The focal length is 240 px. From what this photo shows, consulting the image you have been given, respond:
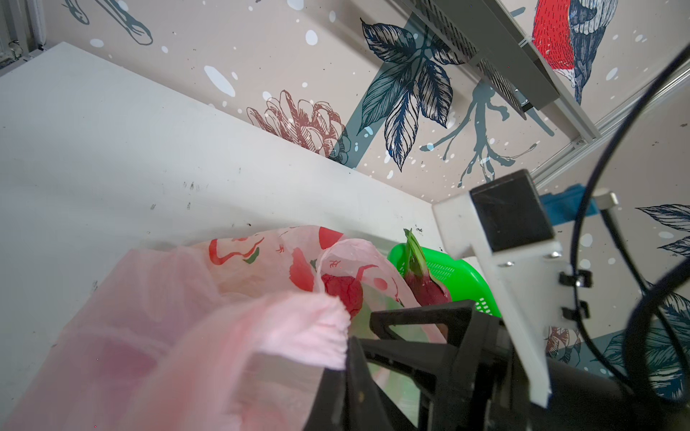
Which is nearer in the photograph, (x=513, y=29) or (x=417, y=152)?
(x=513, y=29)

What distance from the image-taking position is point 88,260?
24.8 centimetres

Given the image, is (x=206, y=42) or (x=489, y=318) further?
(x=206, y=42)

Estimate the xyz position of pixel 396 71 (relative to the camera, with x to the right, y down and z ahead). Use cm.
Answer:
(11.8, -28.9, 53.5)

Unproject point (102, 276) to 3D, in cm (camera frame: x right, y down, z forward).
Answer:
(-24.6, 6.3, 24.7)

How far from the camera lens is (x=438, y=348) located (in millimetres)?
126

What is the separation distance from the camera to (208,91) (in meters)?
0.495

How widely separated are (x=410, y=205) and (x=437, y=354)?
25.24 inches

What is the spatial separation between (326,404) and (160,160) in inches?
16.48

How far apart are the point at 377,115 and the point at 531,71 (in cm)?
30.3

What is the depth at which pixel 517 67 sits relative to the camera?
387 mm

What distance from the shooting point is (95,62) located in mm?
402

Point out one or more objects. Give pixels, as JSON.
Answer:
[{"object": "plastic bag", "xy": [306, 327]}]

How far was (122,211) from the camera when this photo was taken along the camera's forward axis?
0.961 feet

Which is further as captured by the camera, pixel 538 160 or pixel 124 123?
pixel 538 160

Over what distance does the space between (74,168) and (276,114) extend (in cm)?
35.0

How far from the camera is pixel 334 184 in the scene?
57.6cm

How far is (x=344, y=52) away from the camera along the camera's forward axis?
492mm
